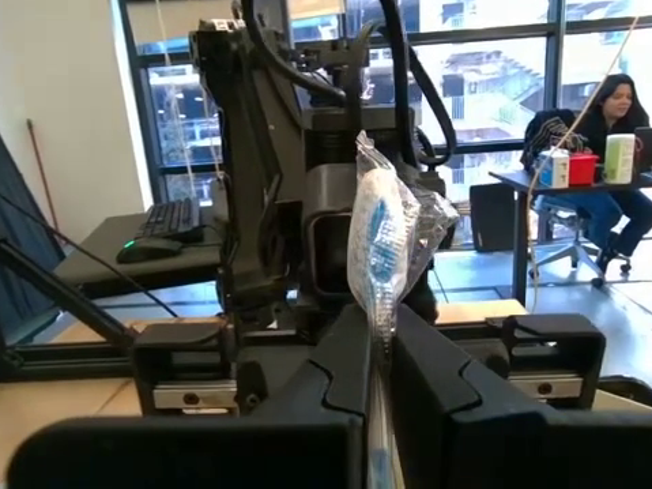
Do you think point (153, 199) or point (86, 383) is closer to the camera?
point (86, 383)
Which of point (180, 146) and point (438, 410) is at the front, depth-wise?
point (438, 410)
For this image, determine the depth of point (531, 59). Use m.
3.28
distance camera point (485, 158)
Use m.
3.47
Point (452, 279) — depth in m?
3.11
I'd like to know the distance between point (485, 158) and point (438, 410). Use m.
3.70
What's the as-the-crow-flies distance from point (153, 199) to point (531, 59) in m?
3.15
